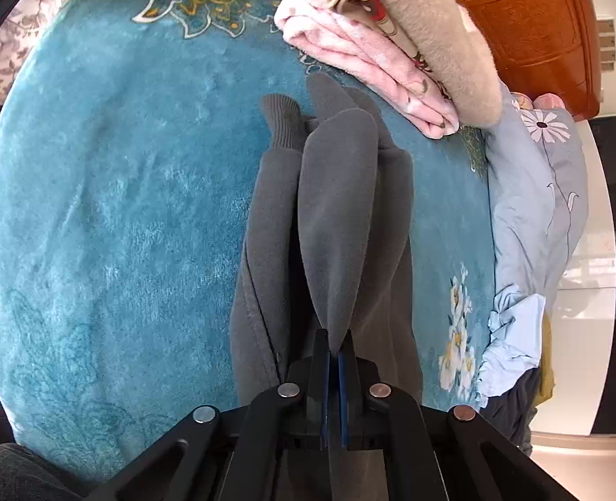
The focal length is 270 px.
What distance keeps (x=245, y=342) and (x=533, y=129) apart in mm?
1069

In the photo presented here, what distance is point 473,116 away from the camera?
269 millimetres

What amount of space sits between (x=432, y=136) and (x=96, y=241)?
1.214ft

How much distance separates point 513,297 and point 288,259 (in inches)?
19.48

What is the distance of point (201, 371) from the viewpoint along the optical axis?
130 millimetres

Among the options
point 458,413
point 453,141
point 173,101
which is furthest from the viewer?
point 453,141

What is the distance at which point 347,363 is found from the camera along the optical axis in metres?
0.09

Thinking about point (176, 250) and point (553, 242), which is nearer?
point (176, 250)

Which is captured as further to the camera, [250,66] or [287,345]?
[250,66]

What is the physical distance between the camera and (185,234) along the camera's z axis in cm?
13.3

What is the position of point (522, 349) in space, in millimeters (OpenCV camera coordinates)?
(410, 188, 375)

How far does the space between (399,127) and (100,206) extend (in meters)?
0.29

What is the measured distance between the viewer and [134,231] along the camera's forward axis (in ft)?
0.38

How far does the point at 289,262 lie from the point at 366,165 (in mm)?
64

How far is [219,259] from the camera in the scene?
0.472 ft

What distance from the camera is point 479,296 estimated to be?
39.4 centimetres

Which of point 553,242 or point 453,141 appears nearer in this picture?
point 453,141

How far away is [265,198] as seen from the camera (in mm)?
143

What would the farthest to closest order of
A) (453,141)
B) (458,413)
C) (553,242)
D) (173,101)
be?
(553,242)
(453,141)
(173,101)
(458,413)

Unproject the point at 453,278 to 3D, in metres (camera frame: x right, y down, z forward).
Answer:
(0.194, 0.036, 0.326)

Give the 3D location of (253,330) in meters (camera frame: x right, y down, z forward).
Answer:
(-0.028, 0.040, 0.130)

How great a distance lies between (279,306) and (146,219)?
0.270ft

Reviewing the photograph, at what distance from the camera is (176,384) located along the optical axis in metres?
0.12
